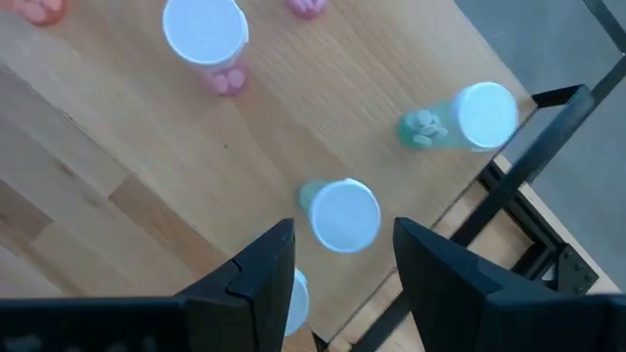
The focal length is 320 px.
If a marble started at the pale pink bottle at (205, 24) and rolled straight toward the right edge of the photo, would it cross the photo's centre line? Answer in JSON.
=> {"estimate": "yes"}
Suppose the picture is spun 180°: on which side of the round white cap at (344, 210) does the pale pink bottle at (205, 24) land, left or right? Answer in JSON.
=> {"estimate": "right"}
